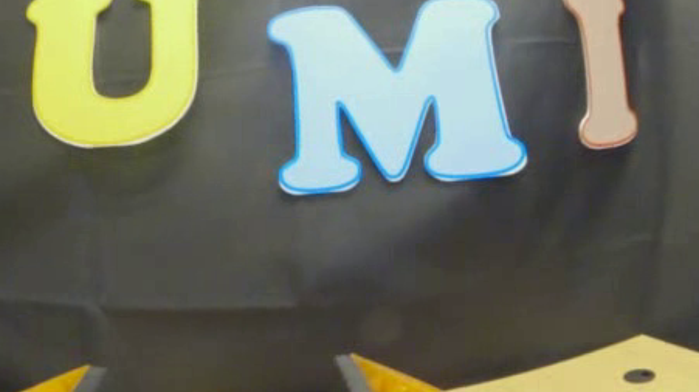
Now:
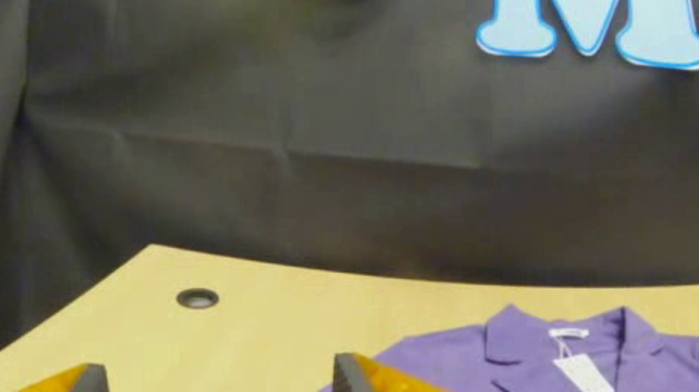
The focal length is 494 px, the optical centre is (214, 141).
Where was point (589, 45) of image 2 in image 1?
[396, 171]
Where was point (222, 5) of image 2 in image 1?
[28, 159]
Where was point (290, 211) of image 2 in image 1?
[111, 363]
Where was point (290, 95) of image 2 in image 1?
[94, 249]
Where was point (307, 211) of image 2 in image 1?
[128, 362]
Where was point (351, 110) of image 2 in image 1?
[156, 262]
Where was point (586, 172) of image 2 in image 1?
[412, 293]
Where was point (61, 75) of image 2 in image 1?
out of view
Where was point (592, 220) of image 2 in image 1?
[427, 336]
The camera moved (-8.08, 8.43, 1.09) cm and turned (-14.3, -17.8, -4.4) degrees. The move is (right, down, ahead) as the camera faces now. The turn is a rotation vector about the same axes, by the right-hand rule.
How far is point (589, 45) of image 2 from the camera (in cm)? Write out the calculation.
Match in image 1: (396, 171)
Lens distortion: too large to triangulate
Depth by eye ≈ 61.7 cm
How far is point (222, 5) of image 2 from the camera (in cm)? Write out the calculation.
Match in image 1: (28, 159)
Lens distortion: too large to triangulate
Depth by eye ≈ 87.8 cm
